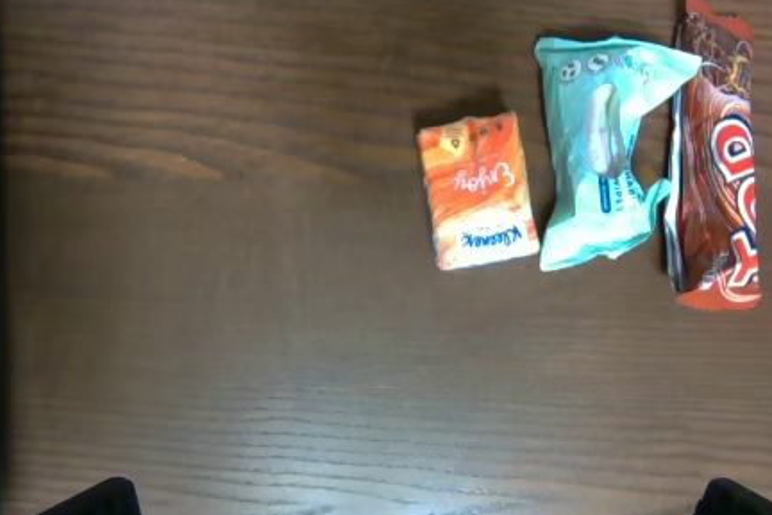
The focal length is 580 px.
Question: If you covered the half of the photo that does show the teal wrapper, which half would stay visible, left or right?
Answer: left

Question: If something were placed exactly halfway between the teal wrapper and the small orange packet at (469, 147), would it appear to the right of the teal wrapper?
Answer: no

